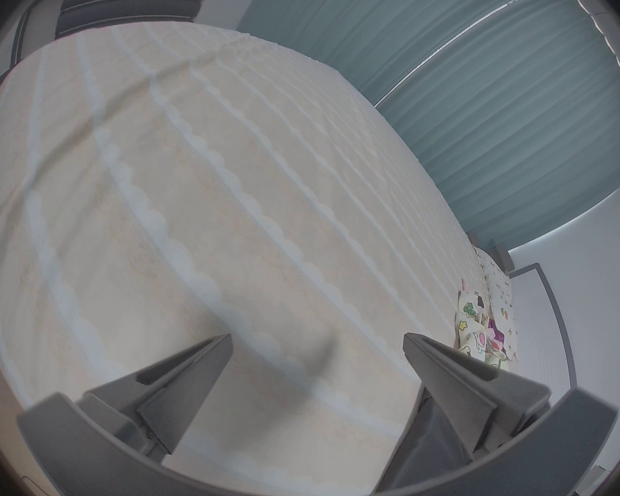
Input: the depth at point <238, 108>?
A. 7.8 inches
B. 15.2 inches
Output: A
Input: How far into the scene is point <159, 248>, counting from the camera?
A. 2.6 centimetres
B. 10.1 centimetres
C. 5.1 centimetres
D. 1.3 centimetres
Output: B
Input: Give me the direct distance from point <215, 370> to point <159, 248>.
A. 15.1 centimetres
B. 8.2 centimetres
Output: B
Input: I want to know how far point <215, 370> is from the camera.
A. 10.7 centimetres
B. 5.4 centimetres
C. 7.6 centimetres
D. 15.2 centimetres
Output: C
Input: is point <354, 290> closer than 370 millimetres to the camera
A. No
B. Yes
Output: B
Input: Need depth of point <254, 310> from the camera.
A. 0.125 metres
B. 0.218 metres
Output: A
